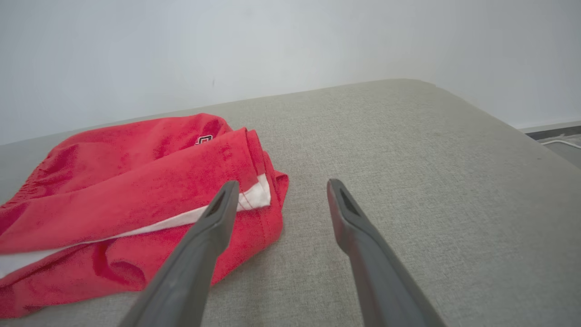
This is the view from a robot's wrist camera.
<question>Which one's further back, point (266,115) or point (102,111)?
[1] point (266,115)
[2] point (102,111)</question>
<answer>2</answer>
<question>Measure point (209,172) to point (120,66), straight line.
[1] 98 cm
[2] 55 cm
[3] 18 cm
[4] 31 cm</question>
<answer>2</answer>
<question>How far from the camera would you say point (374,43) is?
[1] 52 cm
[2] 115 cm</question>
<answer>1</answer>
